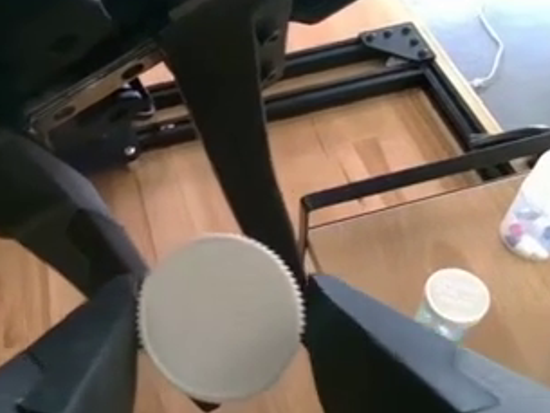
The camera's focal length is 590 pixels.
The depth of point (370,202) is 368 millimetres.
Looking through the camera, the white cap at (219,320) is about 99 millimetres away.
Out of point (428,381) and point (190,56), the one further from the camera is point (190,56).
